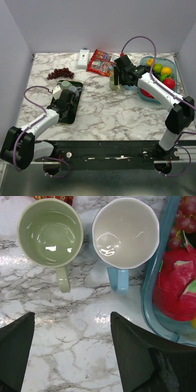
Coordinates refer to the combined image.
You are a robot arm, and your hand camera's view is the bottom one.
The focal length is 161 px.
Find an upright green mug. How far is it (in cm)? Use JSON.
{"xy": [49, 232], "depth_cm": 28.5}
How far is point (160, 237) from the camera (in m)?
0.219
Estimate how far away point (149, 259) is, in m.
0.302
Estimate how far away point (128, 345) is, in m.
0.097
